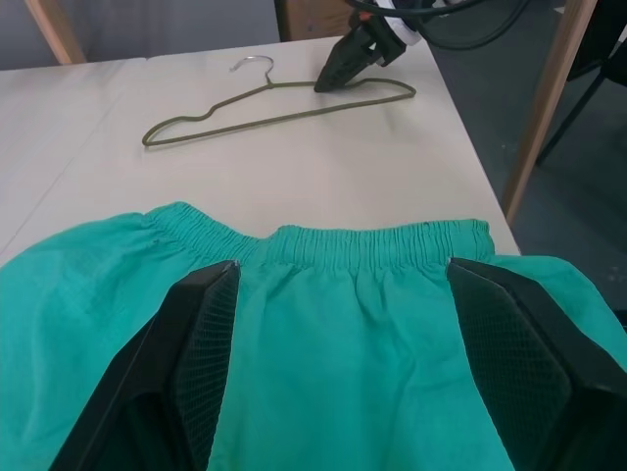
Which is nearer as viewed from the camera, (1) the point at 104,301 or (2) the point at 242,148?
(1) the point at 104,301

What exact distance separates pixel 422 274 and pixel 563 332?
0.143 metres

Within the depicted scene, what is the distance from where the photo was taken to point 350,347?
0.188 m

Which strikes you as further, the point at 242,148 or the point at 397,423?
the point at 242,148

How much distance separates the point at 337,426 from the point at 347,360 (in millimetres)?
30

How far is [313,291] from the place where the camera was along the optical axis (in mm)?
207

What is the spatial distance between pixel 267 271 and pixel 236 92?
0.287 m

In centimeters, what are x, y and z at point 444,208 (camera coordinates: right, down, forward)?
(8.9, -2.0, 26.5)

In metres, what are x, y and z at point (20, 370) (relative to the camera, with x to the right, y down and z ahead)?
(-0.155, 0.070, 0.202)

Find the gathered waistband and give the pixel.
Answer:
(372, 240)

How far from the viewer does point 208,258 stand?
0.241 m

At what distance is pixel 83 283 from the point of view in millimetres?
229

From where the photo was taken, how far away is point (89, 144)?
1.282 ft

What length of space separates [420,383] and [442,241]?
7.6 cm

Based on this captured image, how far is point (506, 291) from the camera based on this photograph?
0.076 meters

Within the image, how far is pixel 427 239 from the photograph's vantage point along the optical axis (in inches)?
8.36

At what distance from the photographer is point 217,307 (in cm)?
8.4

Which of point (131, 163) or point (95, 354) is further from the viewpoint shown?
point (131, 163)
